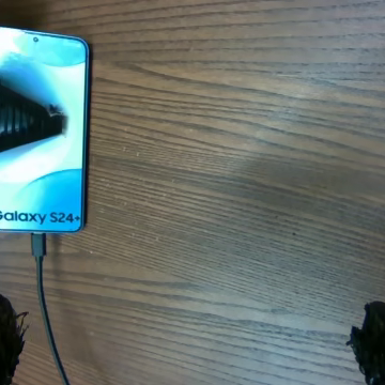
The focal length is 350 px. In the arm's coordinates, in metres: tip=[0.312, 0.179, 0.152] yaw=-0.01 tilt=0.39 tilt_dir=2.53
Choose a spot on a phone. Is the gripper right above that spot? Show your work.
Phone: pixel (36, 161)
Spot straight below the gripper: (272, 195)
Gap right in the image ≈ -0.190 m
Gap up in the image ≈ 0.018 m
Image right, in the arm's axes = (cos(yaw), sin(yaw)) = (cos(-0.01), sin(-0.01)) = (1.000, -0.010)
Image up, in the arm's axes = (-sin(yaw), cos(yaw)) = (0.010, 1.000)
Move = gap right × image right + gap up × image up = -0.190 × (1.000, -0.010) + 0.018 × (0.010, 1.000) = (-0.190, 0.020) m
New position = tip + move = (0.312, 0.179) + (-0.190, 0.020) = (0.122, 0.199) m
Distance to move = √((-0.190)² + 0.020²) = 0.191 m
Lined up (within 0.02 m)? 0.191 ≥ 0.02, so no
